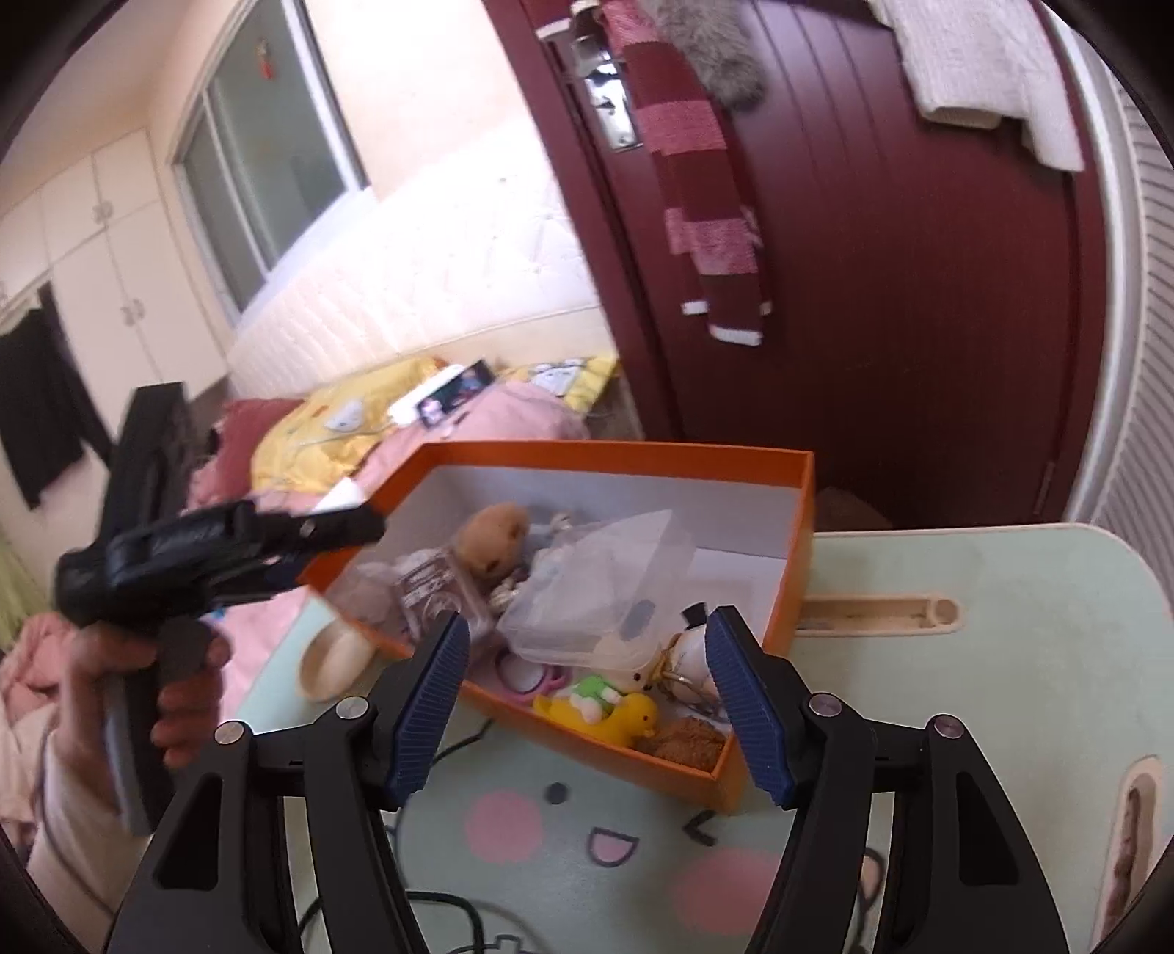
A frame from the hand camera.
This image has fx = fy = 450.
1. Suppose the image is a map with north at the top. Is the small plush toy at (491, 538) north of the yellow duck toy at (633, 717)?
yes
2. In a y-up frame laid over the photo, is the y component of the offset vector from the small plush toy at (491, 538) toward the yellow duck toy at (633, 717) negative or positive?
negative
